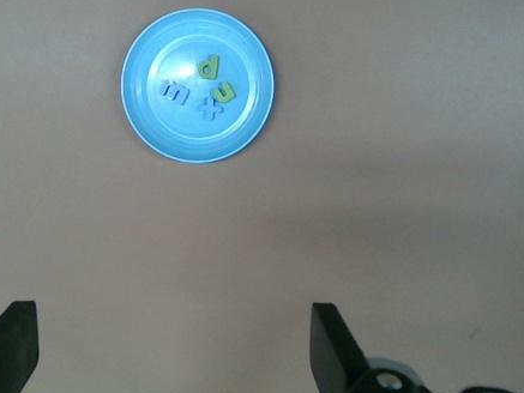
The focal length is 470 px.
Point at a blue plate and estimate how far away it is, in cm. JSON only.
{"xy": [175, 131], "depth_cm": 62.9}
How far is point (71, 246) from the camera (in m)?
0.664
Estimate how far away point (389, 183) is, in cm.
62.8
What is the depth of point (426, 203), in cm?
62.8
